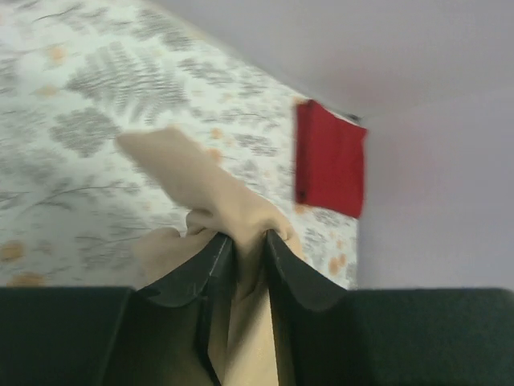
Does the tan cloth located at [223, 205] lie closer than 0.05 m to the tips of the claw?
Yes
